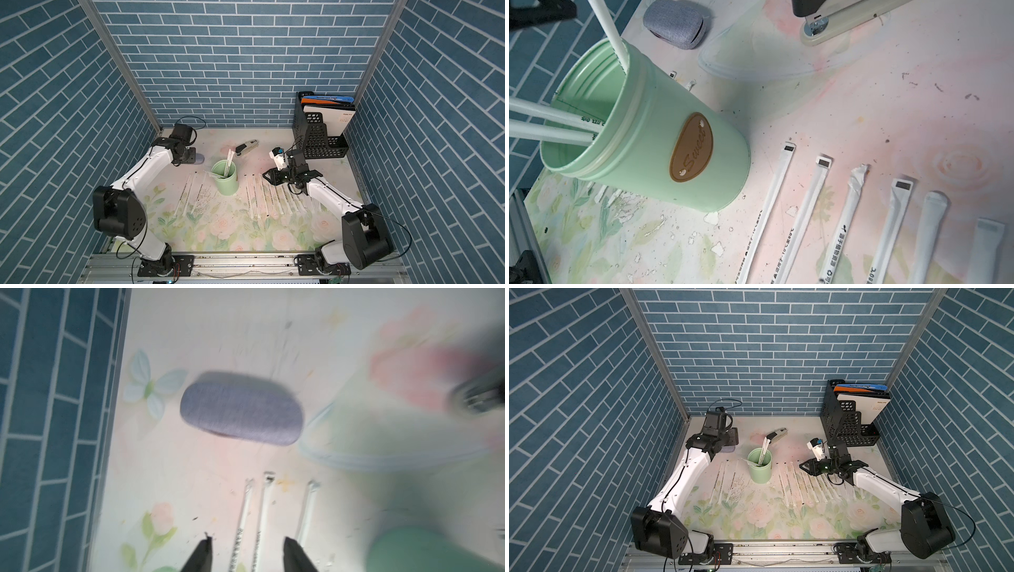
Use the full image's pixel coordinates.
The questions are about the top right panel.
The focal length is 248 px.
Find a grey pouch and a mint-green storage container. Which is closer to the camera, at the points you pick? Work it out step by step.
Grey pouch: pixel (675, 21), depth: about 40.5 cm
Mint-green storage container: pixel (648, 145), depth: about 17.8 cm
Depths: 17.8 < 40.5
Answer: mint-green storage container
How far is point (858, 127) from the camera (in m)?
0.241
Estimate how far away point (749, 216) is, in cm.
26.8
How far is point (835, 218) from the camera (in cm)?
22.5
